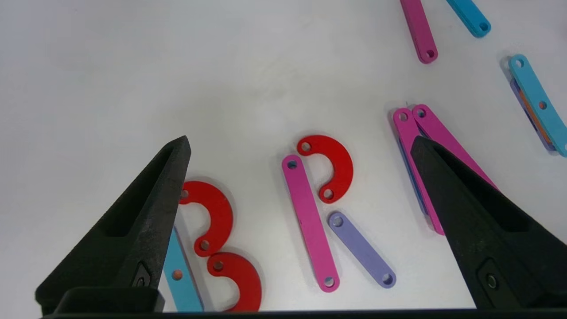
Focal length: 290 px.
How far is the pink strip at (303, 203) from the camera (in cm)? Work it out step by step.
Real size ≈ 13.1 cm
Edge pixels: (289, 155), (331, 291)
Apparent size = sqrt((331 - 289)^2 + (291 - 155)^2) = 142 px
Distance from the camera = focal length * real size / apparent size = 290 * 13.1 / 142 = 26.8 cm
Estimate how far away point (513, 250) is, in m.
0.07
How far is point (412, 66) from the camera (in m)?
0.30
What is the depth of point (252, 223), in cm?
27.2
